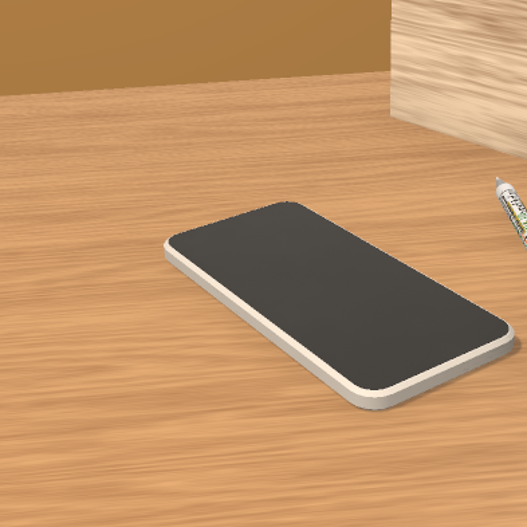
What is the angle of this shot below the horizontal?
Approximately 28 deg
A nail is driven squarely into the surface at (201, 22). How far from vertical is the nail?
Approximately 90 deg
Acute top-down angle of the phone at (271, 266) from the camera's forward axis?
Approximately 32 deg
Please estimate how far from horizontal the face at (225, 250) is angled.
Approximately 0 deg
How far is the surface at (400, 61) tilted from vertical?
Approximately 0 deg
